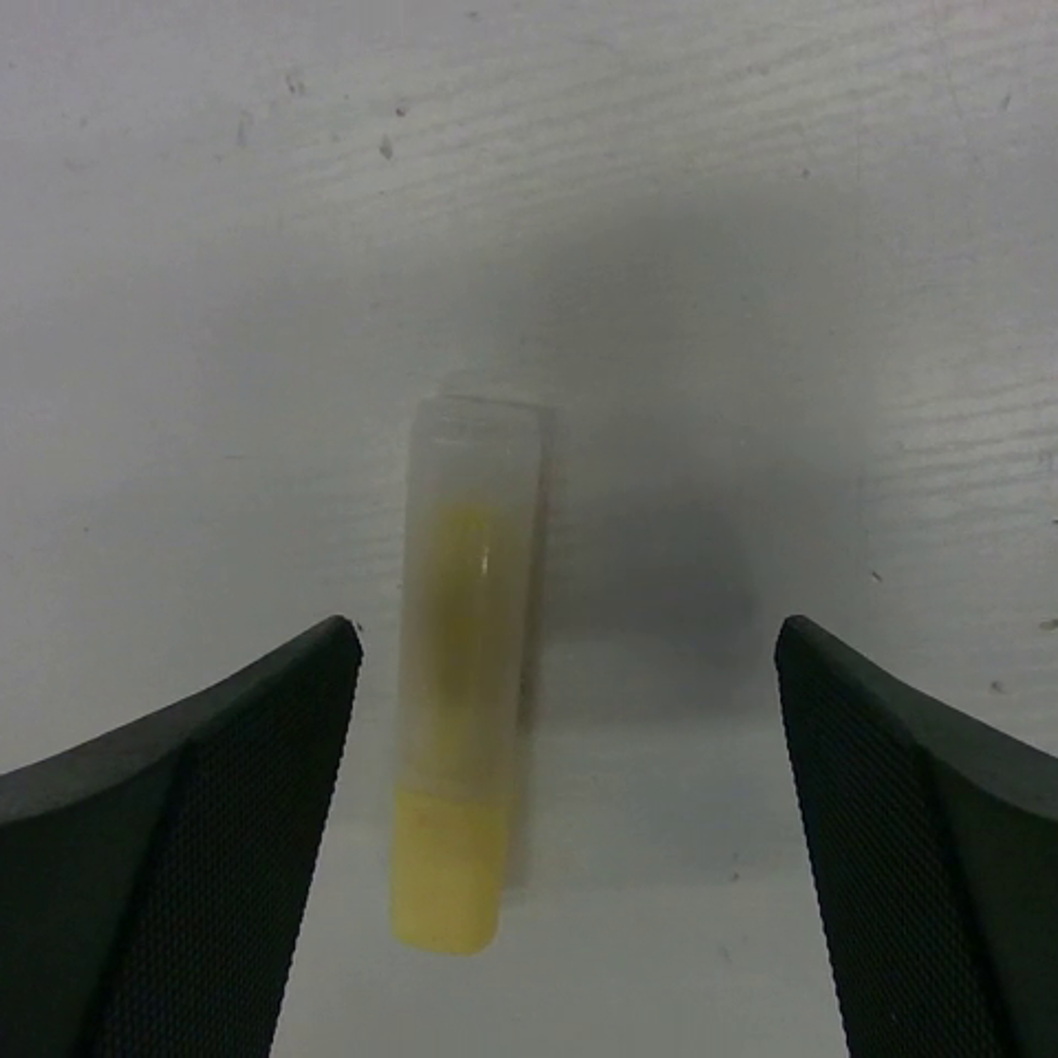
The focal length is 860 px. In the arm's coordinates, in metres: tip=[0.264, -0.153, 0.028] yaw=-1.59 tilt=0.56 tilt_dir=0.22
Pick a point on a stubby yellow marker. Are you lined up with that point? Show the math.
Stubby yellow marker: at (474, 450)
Where the gripper would land: (576, 631)
Error right in the picture: about -0.019 m
Error up in the picture: about 0.036 m
Picture right, in the arm's axes = (cos(yaw), sin(yaw)) = (cos(-1.59), sin(-1.59)) = (-0.019, -1.000)
Picture up, in the arm's axes = (-sin(yaw), cos(yaw)) = (1.000, -0.019)
Move = error right * picture right + error up * picture up = -0.019 * (-0.019, -1.000) + 0.036 * (1.000, -0.019) = (0.036, 0.018) m
Goal = tip + move = (0.264, -0.153) + (0.036, 0.018) = (0.300, -0.135) m
Distance to move = sqrt(0.036^2 + 0.018^2) = 0.040 m
Lined up (within 0.02 m)? 0.040 >= 0.02, so no
